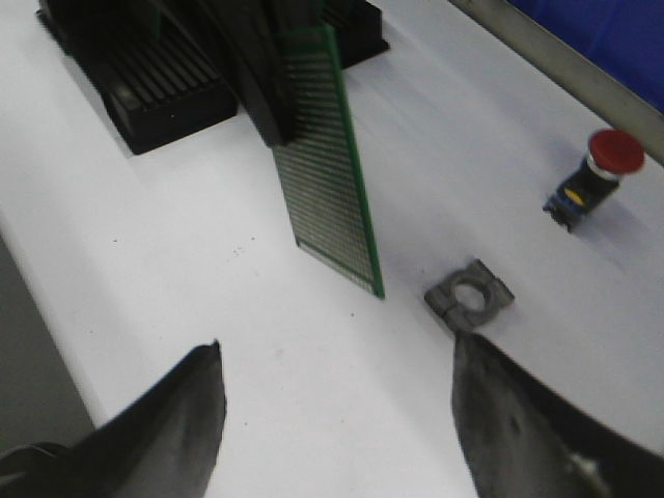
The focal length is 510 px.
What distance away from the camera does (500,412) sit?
88 mm

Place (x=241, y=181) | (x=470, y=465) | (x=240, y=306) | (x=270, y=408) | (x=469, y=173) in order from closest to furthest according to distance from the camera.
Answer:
(x=470, y=465) → (x=270, y=408) → (x=240, y=306) → (x=241, y=181) → (x=469, y=173)

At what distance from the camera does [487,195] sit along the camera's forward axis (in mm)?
422

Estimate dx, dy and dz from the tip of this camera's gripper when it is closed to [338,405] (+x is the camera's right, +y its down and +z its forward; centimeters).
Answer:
(0.3, 7.2, 20.0)

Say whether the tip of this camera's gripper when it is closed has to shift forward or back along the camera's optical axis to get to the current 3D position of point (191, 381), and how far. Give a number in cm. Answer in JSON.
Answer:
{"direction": "back", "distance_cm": 2.2}

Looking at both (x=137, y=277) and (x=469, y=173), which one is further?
(x=469, y=173)

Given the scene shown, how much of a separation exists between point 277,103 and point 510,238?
0.965 ft

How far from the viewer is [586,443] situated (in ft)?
0.233

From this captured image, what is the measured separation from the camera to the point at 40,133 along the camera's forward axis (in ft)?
1.350

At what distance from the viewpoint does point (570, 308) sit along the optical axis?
37.2 centimetres

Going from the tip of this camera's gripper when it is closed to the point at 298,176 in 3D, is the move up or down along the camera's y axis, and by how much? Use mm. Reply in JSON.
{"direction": "up", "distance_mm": 53}

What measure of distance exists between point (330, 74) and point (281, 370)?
0.228m

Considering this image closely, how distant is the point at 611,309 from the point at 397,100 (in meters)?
0.249

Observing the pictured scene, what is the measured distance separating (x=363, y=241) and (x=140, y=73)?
326 millimetres

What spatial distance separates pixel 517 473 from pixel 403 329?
0.269 meters

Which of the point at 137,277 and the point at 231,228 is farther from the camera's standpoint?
the point at 231,228

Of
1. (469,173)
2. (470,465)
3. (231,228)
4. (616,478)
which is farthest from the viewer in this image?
(469,173)

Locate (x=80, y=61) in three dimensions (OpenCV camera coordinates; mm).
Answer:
(-205, -145, 426)

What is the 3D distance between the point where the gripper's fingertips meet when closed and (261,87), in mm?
87

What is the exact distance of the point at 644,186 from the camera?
1.459 feet

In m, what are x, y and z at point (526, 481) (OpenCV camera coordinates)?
(0.030, 0.037, 0.078)

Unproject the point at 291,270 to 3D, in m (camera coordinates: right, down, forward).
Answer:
(-0.027, 0.024, 0.365)

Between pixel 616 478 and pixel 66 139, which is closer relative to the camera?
pixel 616 478

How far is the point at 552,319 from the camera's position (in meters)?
0.366

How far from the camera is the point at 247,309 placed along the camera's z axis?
0.344 m

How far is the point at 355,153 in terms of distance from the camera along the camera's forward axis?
0.484 ft

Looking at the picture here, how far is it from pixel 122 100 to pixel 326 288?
0.693 ft
